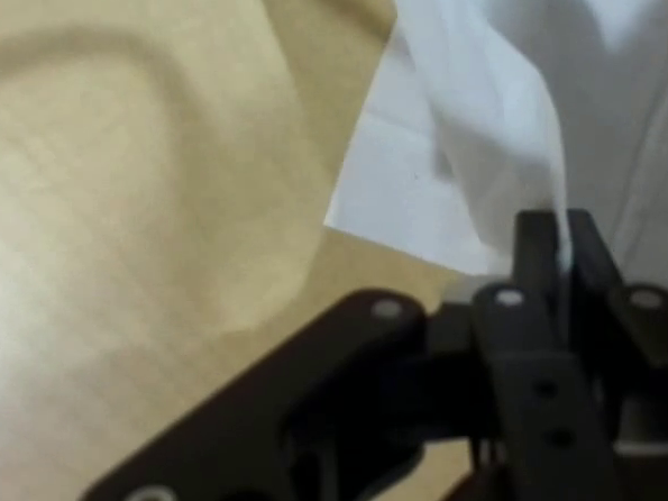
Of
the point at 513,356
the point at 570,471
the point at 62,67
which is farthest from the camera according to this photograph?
the point at 62,67

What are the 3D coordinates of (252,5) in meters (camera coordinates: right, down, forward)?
(-0.021, -0.064, 0.213)

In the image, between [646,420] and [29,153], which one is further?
[29,153]

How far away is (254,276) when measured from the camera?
228 mm

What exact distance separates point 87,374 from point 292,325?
0.183 ft

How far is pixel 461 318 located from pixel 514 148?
0.185ft

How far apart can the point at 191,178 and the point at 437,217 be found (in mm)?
68

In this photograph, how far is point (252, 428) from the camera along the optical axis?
102mm

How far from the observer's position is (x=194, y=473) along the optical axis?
0.10 metres

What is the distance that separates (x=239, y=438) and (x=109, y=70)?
0.461 feet

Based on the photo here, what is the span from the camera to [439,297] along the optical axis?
0.765ft

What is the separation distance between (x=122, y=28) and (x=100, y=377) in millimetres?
93

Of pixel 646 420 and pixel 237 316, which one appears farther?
pixel 237 316

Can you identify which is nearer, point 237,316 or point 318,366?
point 318,366

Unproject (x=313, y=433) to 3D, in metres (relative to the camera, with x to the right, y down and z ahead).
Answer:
(-0.002, 0.022, 0.103)

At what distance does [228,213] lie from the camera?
0.22 m

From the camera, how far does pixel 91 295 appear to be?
8.85 inches

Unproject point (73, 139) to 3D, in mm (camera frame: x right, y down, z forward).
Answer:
(-67, -29, 216)

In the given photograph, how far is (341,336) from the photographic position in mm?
119

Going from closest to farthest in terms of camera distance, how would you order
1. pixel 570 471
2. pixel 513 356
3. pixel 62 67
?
1. pixel 570 471
2. pixel 513 356
3. pixel 62 67

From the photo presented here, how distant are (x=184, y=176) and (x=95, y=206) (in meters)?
0.02

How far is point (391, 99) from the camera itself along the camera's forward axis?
0.22 meters

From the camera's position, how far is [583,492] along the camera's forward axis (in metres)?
0.08
